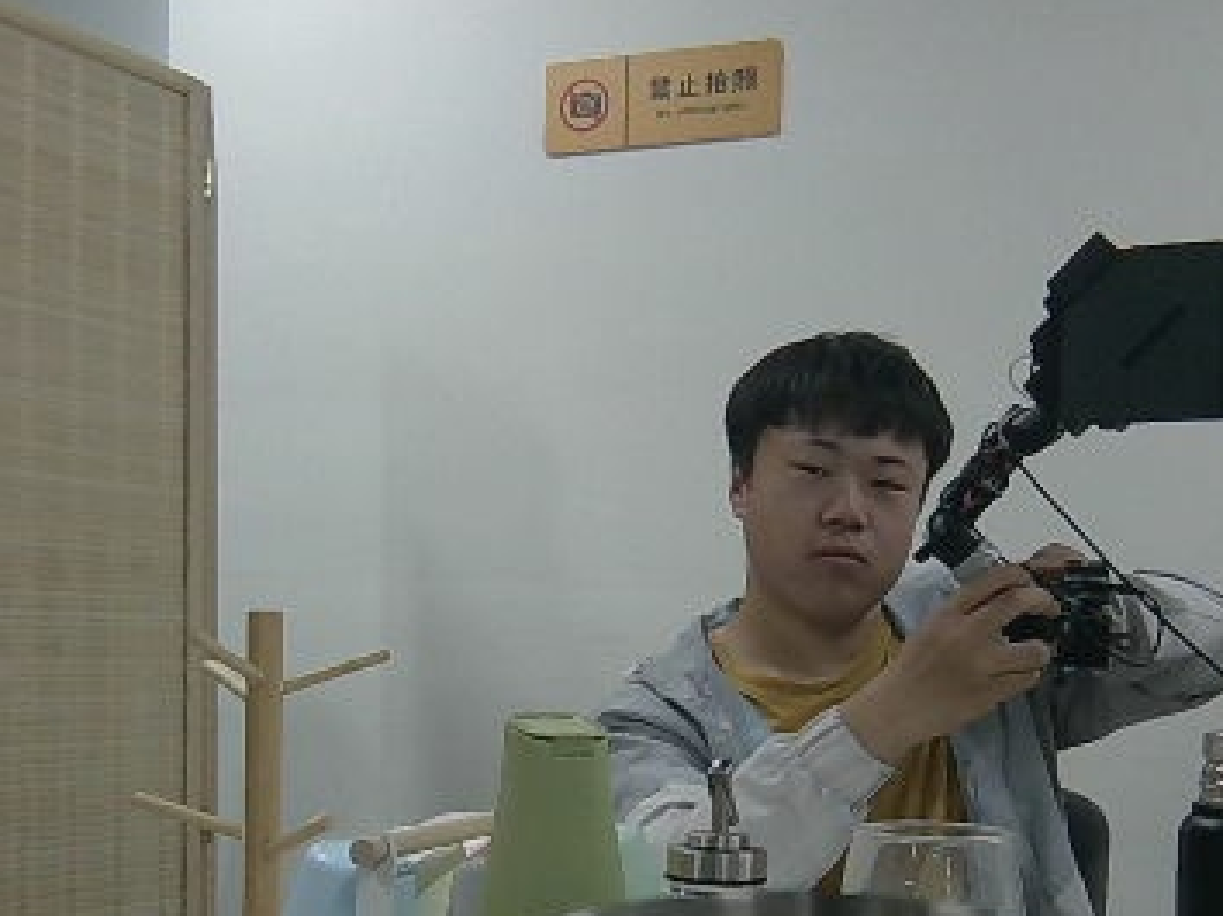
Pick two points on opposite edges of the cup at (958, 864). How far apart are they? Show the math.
Actual span ≈ 6.6 cm
Edges: (848, 850), (1020, 872)
Span in pixels = √((1020 - 848)² + (872 - 850)²) = 173 px
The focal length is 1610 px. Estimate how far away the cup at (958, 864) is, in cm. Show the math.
Depth = focal length × actual span / span in pixels = 1610 × 6.6 / 173 = 61.4 cm
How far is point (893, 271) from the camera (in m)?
2.475
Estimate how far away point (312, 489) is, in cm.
279.1
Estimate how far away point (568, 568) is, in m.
2.650
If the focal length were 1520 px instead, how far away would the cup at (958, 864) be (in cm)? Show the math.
Depth = focal length × actual span / span in pixels = 1520 × 6.6 / 173 = 58.0 cm
